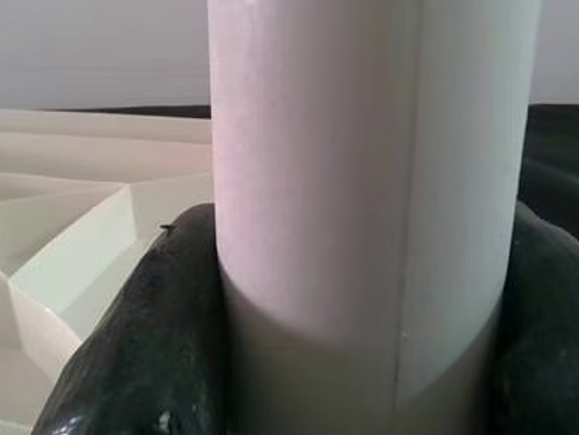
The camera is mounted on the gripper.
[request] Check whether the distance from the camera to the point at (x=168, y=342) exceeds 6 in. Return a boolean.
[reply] false
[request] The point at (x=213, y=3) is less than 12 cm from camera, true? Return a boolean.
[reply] true
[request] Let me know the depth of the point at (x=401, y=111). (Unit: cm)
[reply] approx. 5.7 cm
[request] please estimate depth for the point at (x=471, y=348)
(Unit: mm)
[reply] approx. 67 mm
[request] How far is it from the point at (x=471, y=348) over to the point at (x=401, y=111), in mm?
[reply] approx. 27 mm
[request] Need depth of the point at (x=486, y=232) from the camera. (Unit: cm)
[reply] approx. 6.3 cm
